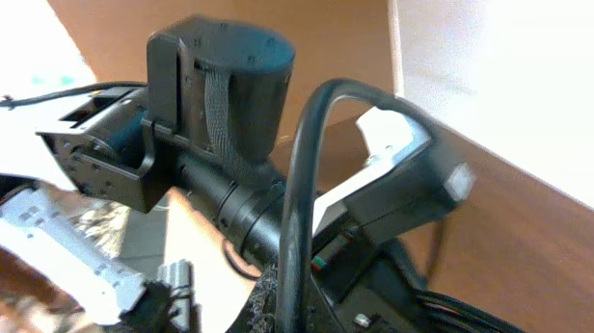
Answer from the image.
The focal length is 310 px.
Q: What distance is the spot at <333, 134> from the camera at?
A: 1004 millimeters
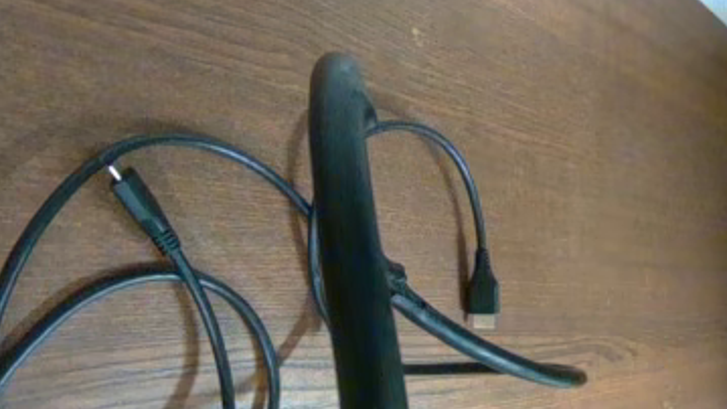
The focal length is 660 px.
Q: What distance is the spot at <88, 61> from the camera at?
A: 276 millimeters
